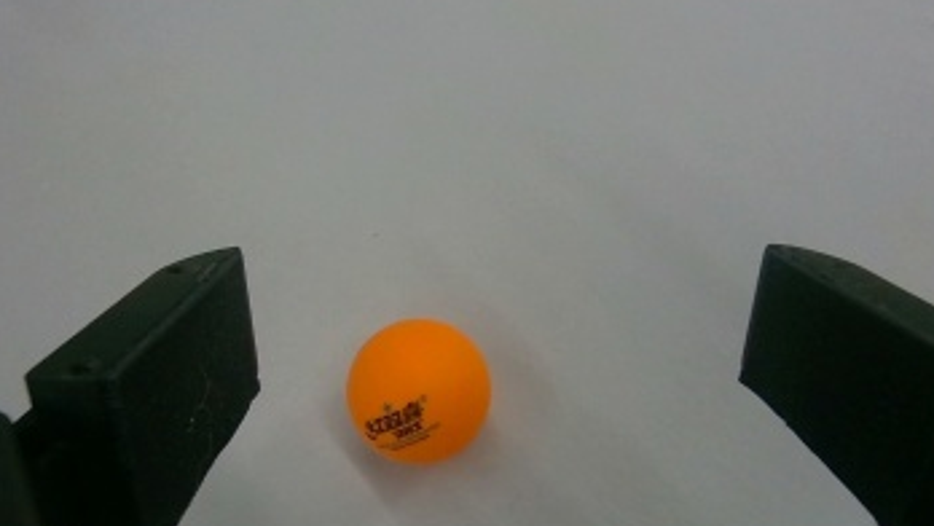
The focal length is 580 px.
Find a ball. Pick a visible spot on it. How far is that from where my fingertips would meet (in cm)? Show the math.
Where the fingertips would meet: at (503, 331), depth ~ 11.2 cm
Ball: at (417, 390), depth ~ 14.5 cm
Forward = object depth - fingertip depth = 14.5 - 11.2 = 3.3 cm
Right of the fingertips ~ -1.9 cm
Down from the fingertips ~ 1.7 cm
Straight-line distance = sqrt(forward**2 + right**2 + down**2) = sqrt(3.3**2 + (-1.9)**2 + 1.7**2) = 4.2 cm
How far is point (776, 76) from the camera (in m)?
0.251
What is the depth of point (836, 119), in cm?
24.1
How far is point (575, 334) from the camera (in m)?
0.194
